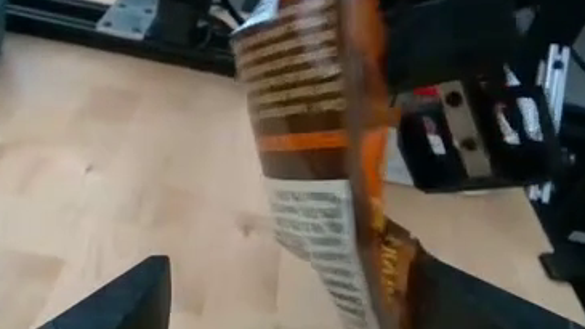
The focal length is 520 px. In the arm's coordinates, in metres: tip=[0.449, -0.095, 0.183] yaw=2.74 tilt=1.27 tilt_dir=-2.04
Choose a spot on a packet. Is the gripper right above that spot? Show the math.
Packet: pixel (306, 44)
Spot straight below the gripper: below the picture
Error right in the picture ≈ -0.006 m
Error up in the picture ≈ 0.021 m
Picture right, in the arm's axes = (cos(yaw), sin(yaw)) = (cos(2.74), sin(2.74)) = (-0.920, 0.391)
Picture up, in the arm's axes = (-sin(yaw), cos(yaw)) = (-0.391, -0.920)
Move = error right × picture right + error up × picture up = -0.006 × (-0.920, 0.391) + 0.021 × (-0.391, -0.920) = (-0.003, -0.022) m
Goal = tip + move = (0.449, -0.095) + (-0.003, -0.022) = (0.446, -0.117) m
Distance to move = √((-0.003)² + (-0.022)²) = 0.022 m
Lined up (within 0.02 m)? 0.022 ≥ 0.02, so no
